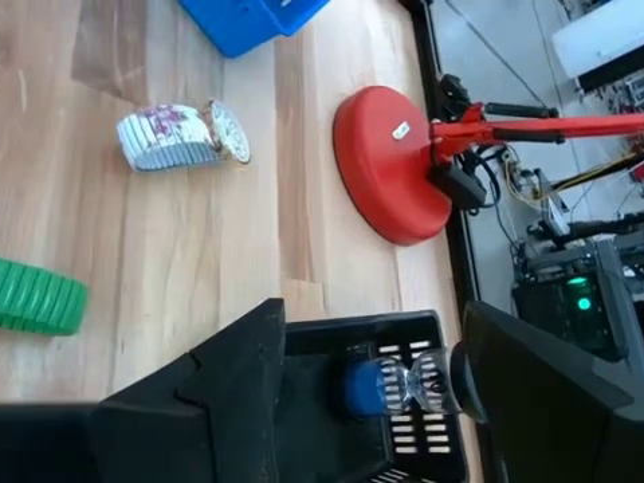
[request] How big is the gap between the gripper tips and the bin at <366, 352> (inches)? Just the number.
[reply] 7.5
